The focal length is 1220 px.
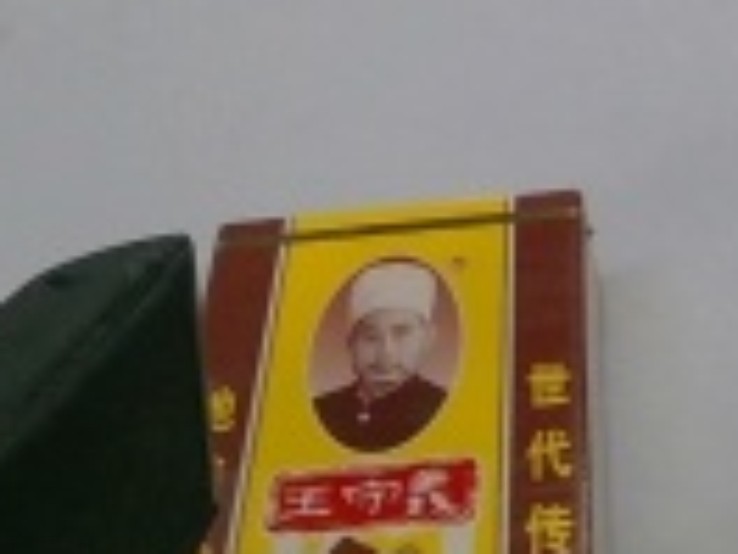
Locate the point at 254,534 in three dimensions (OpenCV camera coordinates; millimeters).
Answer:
(-14, 34, 166)

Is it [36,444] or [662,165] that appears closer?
[36,444]

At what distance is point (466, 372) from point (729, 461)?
1.69 inches

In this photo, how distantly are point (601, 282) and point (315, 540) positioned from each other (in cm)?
7.0

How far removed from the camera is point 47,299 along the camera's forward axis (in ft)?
0.299

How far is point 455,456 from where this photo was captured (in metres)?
0.165

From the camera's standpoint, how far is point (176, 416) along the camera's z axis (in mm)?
95

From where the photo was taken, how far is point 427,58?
0.810 feet

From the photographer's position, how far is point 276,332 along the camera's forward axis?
0.606 ft

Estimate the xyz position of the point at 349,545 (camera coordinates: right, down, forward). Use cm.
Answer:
(-0.2, 3.5, 16.1)

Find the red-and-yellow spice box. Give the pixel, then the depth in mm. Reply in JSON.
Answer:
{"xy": [399, 534], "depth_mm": 160}

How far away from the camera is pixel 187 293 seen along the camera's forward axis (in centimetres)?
9.7

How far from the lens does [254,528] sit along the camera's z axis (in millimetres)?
166

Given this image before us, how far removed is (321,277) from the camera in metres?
0.189

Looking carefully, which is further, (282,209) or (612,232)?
(282,209)

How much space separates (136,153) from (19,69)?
4.4cm

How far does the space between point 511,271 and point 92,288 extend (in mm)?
97
